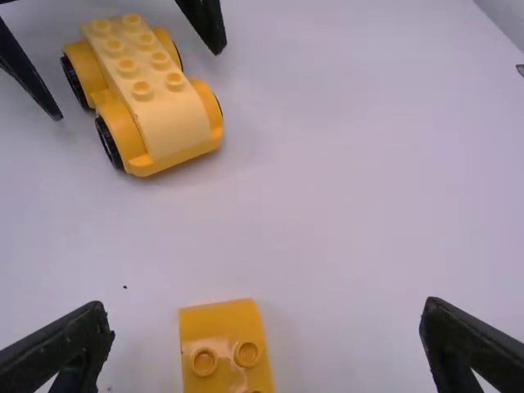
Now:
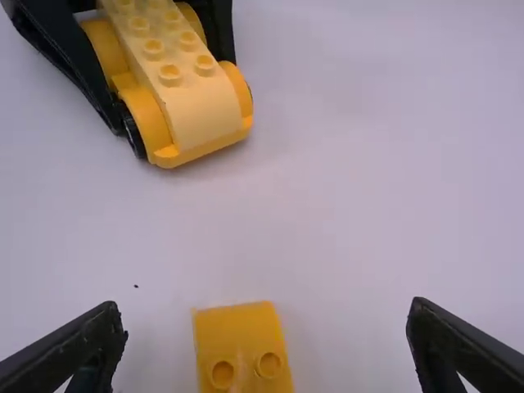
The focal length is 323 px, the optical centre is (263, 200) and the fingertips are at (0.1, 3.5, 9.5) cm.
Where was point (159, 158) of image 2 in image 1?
[134, 167]
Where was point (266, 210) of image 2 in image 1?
[242, 214]
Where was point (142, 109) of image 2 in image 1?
[117, 122]
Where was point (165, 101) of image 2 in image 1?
[138, 114]
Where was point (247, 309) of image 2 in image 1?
[228, 305]
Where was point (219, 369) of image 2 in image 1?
[200, 358]
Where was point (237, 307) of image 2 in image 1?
[220, 304]
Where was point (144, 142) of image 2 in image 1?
[120, 153]
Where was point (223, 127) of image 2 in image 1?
[194, 137]
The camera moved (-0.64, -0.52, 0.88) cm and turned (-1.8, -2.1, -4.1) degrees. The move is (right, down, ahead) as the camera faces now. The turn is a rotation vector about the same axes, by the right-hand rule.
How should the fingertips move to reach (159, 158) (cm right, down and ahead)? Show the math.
Match in image 1: (134, 167)
Lens distortion: small
With the camera's turn undone = (134, 167) rotated by (1.8, 2.1, 4.1) degrees = (150, 149)
Disparity in x = 150 - 159 = -9 px, too small to triangulate
Depth ≈ 14.4 cm
Right of the camera = (x - centre x) · depth / focal length = (159 - 263) · 14.4 / 323 = -4.6 cm
Down from the camera = (y - centre y) · depth / focal length = (158 - 200) · 14.4 / 323 = -1.9 cm
Offset = (right, down, depth) - fingertips = (-4.6, -1.9, 14.4) - (0.1, 3.5, 9.5) = (-4.7, -5.4, 4.9) cm
Between the fingers? no
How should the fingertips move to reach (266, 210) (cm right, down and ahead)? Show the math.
Match in image 1: (242, 214)
Lens distortion: small
With the camera's turn undone = (242, 214) rotated by (1.8, 2.1, 4.1) degrees = (253, 203)
Disparity in x = 253 - 266 = -13 px
Pixels from centre = 253 - 263 = -10 px
Depth = (focal length · move right - pixels from centre · move ahead) / disparity = (323 · (-0.64) - (-10) · 0.88) / (-13) = (-206.72 - (-8.8)) / (-13) = -197.92 / (-13) = 15.2 cm
Right of the camera = (x - centre x) · depth / focal length = (266 - 263) · 15.2 / 323 = 0.1 cm
Down from the camera = (y - centre y) · depth / focal length = (210 - 200) · 15.2 / 323 = 0.5 cm
Offset = (right, down, depth) - fingertips = (0.1, 0.5, 15.2) - (0.1, 3.5, 9.5) = (0.0, -3.0, 5.7) cm
Between the fingers? no
